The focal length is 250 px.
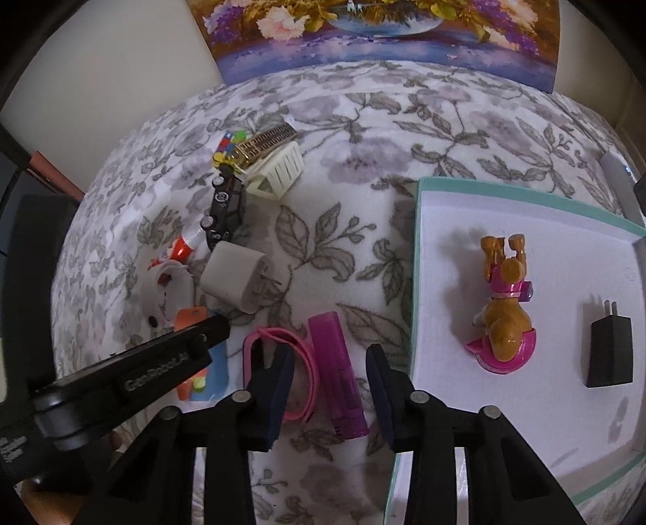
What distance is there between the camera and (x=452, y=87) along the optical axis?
0.205 metres

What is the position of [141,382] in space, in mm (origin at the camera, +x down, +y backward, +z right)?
(33, -62, -63)

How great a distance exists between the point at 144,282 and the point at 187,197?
13.1 centimetres

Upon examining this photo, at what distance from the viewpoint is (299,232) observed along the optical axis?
0.185 metres

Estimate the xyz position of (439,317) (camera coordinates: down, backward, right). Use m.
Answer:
(0.020, -0.141, 0.068)

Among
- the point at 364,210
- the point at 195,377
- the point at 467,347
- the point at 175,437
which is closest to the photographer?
the point at 175,437

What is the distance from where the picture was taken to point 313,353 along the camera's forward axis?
0.148 metres

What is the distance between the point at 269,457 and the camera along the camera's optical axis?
5.43 inches

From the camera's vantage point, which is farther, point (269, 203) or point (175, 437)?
point (269, 203)

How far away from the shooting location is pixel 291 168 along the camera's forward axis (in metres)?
0.189

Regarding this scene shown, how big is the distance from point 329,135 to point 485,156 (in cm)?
14.9

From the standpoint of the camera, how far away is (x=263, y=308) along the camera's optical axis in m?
0.173

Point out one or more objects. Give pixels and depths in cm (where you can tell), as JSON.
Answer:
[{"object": "teal-rimmed white tray", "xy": [417, 283], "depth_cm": 12.8}, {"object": "black plug", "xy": [610, 351]}, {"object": "flower painting", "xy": [375, 32]}, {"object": "toy dog", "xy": [504, 311], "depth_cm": 10.1}, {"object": "magenta tube", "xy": [338, 372], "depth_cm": 14.0}, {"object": "pink band", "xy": [311, 369]}]

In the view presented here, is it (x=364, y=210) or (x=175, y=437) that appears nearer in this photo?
(x=175, y=437)

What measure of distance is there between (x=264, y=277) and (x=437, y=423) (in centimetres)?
15.1

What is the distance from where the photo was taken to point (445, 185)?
0.142 meters

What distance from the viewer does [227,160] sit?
0.203m

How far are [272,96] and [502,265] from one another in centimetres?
34.9
